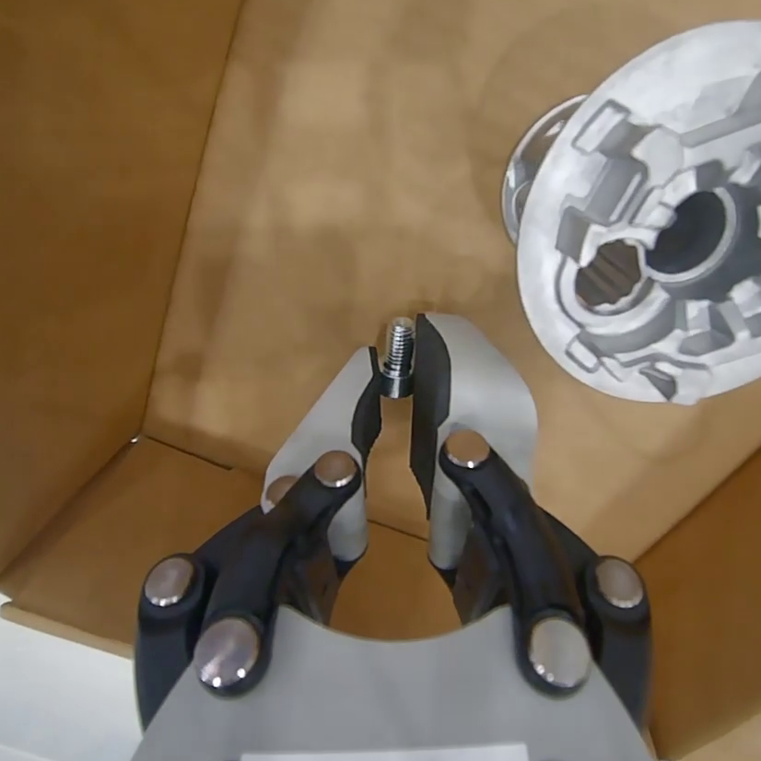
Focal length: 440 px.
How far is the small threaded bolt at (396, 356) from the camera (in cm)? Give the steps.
True size ≈ 2.3 cm
Opposite edges: (393, 398), (399, 317)
Apparent size = √((399 − 393)² + (398 − 317)²) = 81 px
Depth = focal length × true size / apparent size = 440 × 2.3 / 81 = 12.5 cm
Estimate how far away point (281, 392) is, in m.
0.15
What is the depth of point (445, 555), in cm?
9.0
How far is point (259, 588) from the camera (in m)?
0.06
